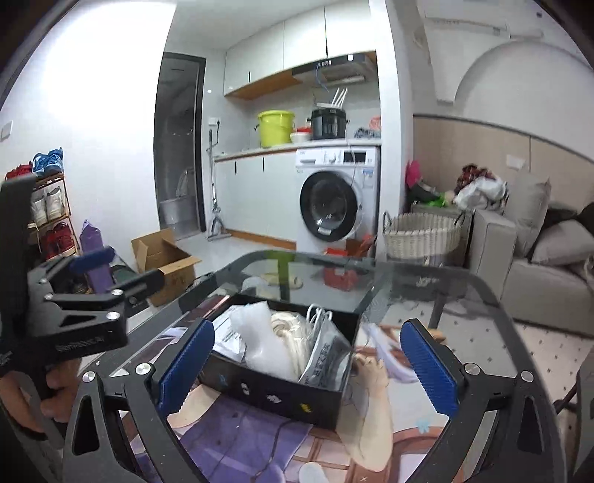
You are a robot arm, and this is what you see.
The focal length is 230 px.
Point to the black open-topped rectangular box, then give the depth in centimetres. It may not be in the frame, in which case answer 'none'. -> [282, 398], 18.1 centimeters
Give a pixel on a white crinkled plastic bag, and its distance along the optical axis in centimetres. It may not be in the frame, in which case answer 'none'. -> [260, 342], 19.3 centimeters
